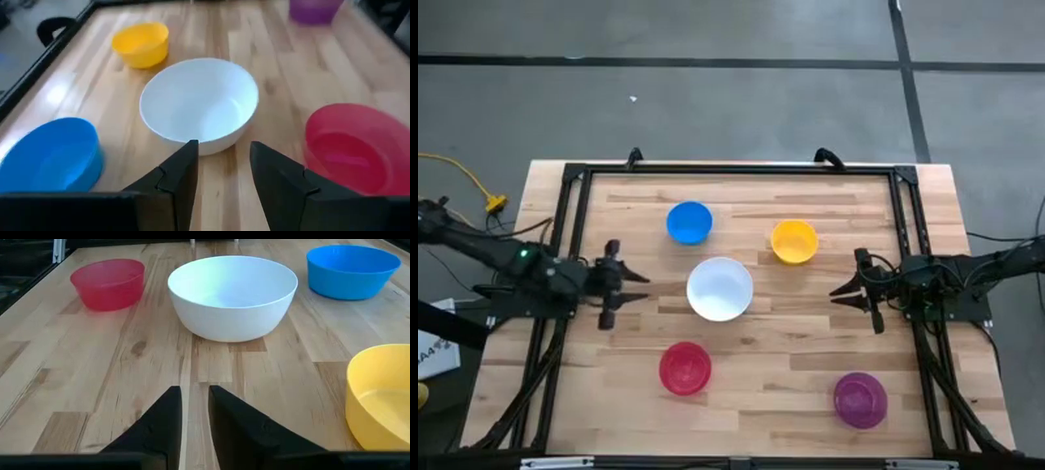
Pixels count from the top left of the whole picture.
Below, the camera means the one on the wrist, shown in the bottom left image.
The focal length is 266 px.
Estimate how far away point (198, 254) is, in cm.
61.2
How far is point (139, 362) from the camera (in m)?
0.316
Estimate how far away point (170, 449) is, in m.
0.063
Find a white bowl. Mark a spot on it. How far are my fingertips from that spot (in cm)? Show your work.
Where the fingertips would meet: at (195, 395), depth ≈ 10.9 cm
White bowl: at (234, 295), depth ≈ 40.3 cm
Forward = object depth − fingertip depth = 40.3 − 10.9 = 29.4 cm
Right of the fingertips ≈ 8.8 cm
Down from the fingertips ≈ -10.1 cm
Distance = √(forward² + right² + down²) = √(29.4² + 8.8² + (-10.1)²) = 32.3 cm
